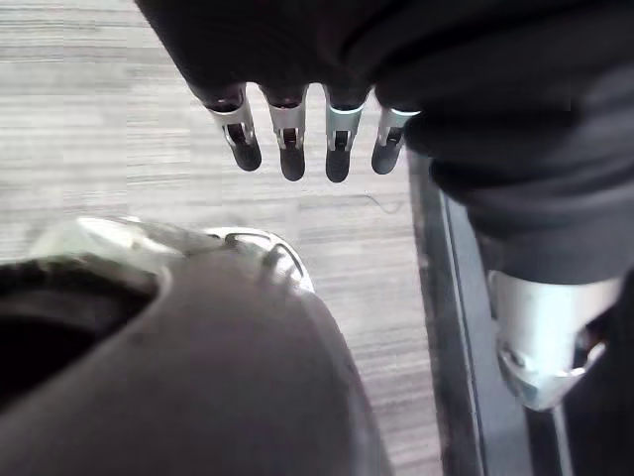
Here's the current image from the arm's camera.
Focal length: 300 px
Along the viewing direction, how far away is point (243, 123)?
~13.1 cm

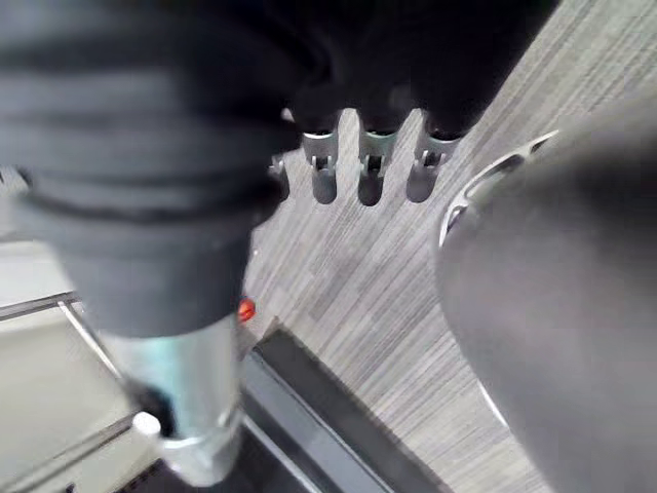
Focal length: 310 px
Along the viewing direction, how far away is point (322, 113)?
~8.5 cm

